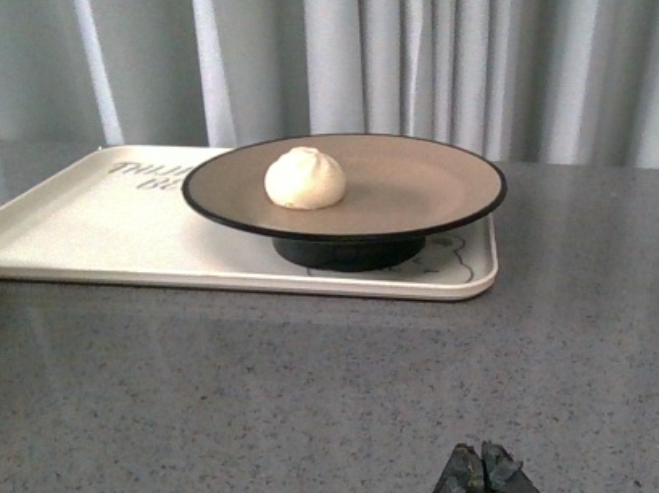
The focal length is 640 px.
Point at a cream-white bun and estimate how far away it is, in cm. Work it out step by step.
Position in the image: (305, 179)
Endpoints: (265, 178), (345, 178)
Size in the image = 345 − 265 = 80 px
Actual size ≈ 5.9 cm
Depth = focal length × actual size / size in the image = 640 × 5.9 / 80 = 47.2 cm
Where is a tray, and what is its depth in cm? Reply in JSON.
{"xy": [111, 219], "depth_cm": 51.5}
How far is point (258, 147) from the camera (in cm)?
54.0
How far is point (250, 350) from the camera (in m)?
0.360
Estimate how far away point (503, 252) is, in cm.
48.2
